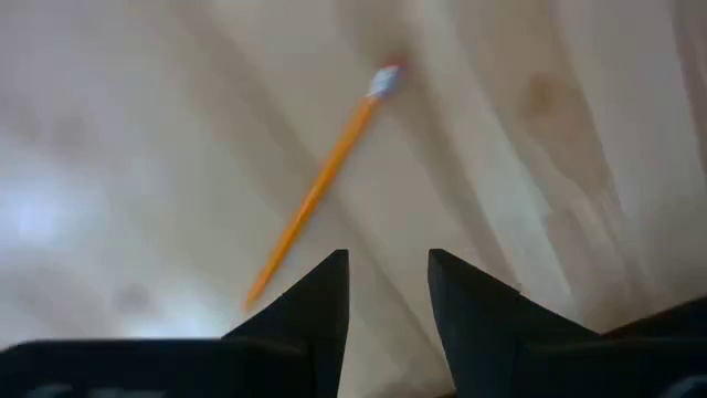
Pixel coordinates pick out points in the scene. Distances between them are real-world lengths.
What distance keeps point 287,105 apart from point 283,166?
0.111ft

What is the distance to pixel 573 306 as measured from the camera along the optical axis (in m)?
0.242

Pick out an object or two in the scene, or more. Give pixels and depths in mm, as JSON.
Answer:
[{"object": "orange pencil", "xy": [322, 184], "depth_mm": 204}]

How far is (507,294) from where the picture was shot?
2.91 inches

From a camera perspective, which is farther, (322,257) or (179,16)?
(322,257)

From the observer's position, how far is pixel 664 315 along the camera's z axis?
24.3 cm

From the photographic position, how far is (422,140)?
0.193 metres

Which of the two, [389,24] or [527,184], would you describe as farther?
[527,184]

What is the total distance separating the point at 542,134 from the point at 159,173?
213 millimetres

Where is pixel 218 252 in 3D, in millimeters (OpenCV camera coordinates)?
(-88, 32, 226)

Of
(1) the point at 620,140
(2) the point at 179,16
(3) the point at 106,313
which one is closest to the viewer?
(2) the point at 179,16

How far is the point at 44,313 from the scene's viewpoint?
0.250 metres

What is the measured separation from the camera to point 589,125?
18.8cm

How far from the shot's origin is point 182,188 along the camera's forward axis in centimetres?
20.7

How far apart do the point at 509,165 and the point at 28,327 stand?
0.346 m

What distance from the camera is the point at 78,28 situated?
0.557 ft

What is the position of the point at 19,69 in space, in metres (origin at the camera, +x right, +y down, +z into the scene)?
(-0.170, -0.067, 0.178)

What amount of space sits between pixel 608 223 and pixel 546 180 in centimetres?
5.2
